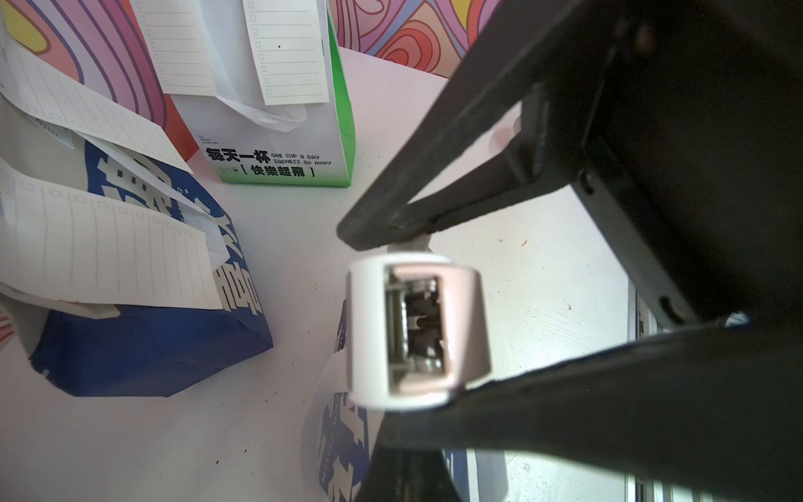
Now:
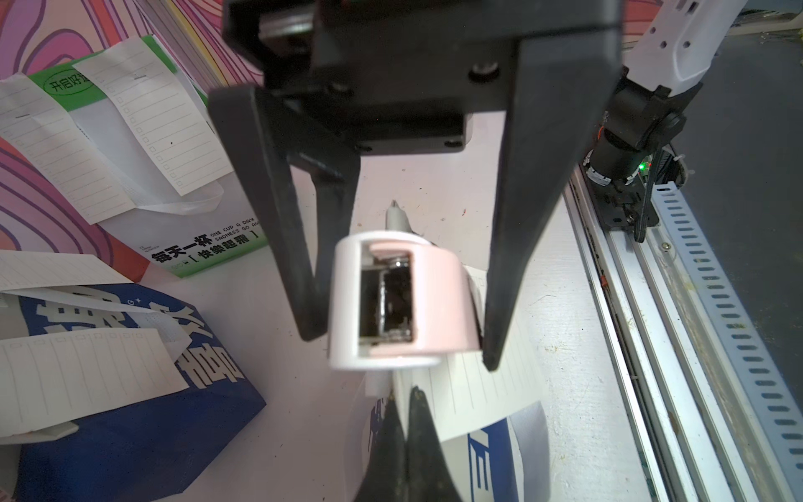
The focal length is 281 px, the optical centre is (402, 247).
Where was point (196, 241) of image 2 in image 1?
[254, 154]
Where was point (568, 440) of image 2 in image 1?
out of view
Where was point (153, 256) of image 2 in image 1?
[207, 150]
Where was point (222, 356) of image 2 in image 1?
[248, 282]
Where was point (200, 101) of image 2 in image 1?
[325, 15]
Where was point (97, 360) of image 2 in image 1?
[150, 246]
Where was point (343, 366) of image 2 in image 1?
moved
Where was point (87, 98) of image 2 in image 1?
out of view
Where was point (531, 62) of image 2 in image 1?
moved
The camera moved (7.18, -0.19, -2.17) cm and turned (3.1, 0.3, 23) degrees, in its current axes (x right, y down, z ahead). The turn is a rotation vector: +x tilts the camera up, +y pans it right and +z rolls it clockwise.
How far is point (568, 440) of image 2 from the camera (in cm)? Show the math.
Match in image 1: out of view, so can't triangulate
Estimated depth ≈ 29.3 cm
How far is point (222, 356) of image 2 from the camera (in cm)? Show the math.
Match in image 1: (248, 282)
Lens distortion: small
Without the rotation = (248, 282) rotated by (-3.1, -0.3, -23) degrees = (273, 356)
Disparity in x = 273 − 222 = 51 px
Pixels from centre = 273 − 402 = -129 px
Depth = (focal length × move right − pixels from centre × move ahead) ÷ disparity = (281 × 7.18 − (-129) × (-2.17)) ÷ 51 = (2017.58 − 279.93) ÷ 51 = 1737.65 ÷ 51 = 34.1 cm
